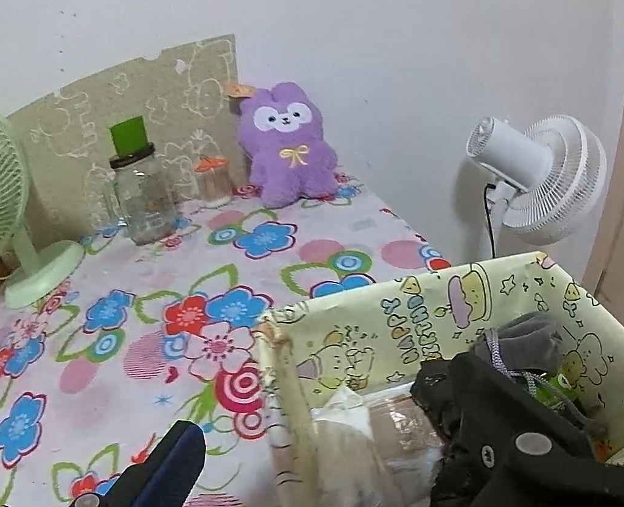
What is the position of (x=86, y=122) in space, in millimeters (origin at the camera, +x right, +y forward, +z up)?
(-392, 539, 243)

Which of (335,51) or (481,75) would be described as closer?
(335,51)

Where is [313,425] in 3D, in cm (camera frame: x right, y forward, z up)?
(-0.1, 19.9, -9.8)

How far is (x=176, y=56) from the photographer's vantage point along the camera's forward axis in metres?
0.540

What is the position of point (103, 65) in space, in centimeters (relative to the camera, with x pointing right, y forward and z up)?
(-35.6, 50.4, 33.0)

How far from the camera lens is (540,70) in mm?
709

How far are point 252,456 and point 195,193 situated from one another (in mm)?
531

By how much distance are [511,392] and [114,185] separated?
0.548 m

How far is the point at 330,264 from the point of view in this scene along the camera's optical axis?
16.16 inches

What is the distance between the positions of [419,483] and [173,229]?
0.497 meters

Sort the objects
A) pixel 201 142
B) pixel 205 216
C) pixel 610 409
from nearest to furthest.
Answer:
pixel 610 409 < pixel 205 216 < pixel 201 142

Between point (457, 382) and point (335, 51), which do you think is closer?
point (457, 382)

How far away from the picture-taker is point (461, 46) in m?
0.651

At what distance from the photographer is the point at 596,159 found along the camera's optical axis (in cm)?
51.6

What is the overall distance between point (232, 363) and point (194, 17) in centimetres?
55.2

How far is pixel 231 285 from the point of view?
402mm

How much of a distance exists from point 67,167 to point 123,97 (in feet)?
0.516

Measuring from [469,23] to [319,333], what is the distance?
74.5 cm

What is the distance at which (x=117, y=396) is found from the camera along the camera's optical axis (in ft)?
0.939

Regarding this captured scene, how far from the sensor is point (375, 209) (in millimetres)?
517

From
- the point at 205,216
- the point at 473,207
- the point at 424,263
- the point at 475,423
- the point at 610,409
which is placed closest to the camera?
the point at 475,423

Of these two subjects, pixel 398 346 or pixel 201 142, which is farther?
pixel 201 142

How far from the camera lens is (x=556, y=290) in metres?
0.202
